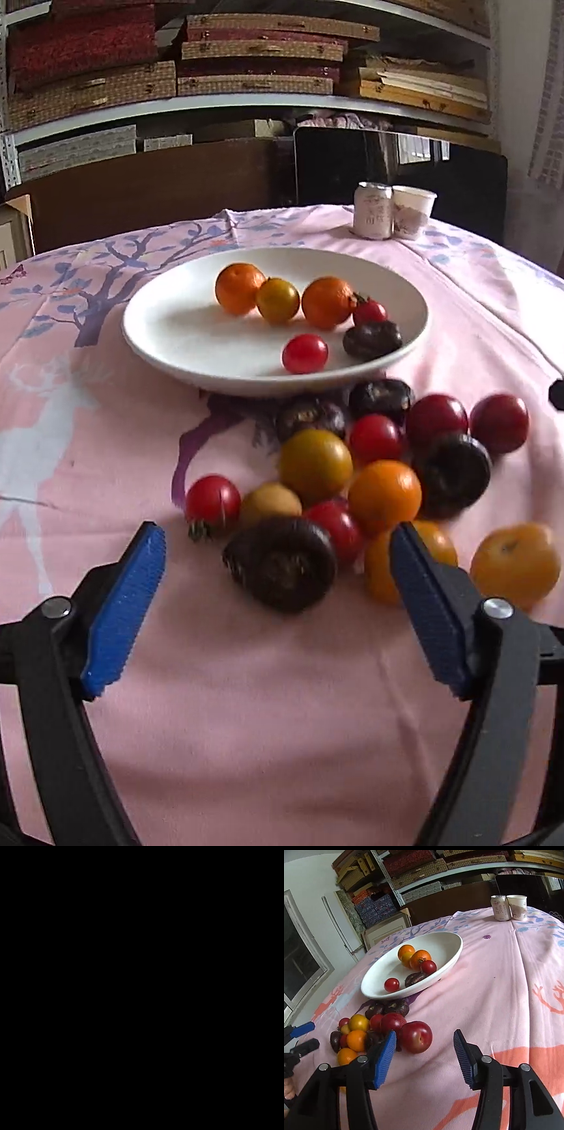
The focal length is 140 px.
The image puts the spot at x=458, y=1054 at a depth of 10 centimetres.
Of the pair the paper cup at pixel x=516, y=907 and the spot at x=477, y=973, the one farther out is the paper cup at pixel x=516, y=907.
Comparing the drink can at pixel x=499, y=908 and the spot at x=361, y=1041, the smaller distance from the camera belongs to the spot at x=361, y=1041.
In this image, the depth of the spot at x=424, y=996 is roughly 24 centimetres.
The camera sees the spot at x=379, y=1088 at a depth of 13 centimetres.
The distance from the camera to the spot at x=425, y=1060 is 15 centimetres.
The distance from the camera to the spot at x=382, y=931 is 136 centimetres.
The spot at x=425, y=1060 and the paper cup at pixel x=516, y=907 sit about 49 centimetres from each other.
